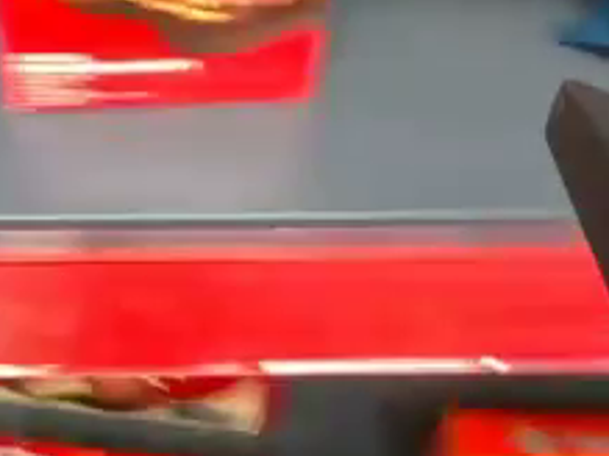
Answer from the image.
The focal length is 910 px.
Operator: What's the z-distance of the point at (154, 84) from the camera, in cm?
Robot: Maybe 27.9 cm.
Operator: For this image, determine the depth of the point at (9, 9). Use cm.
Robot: Somewhere near 24.8 cm.
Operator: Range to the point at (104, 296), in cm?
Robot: I'd estimate 25.6 cm.
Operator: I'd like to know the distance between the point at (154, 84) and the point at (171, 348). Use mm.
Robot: Just about 81 mm.
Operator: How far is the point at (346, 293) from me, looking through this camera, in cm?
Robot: I'd estimate 26.5 cm.
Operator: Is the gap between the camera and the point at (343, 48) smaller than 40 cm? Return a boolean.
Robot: True
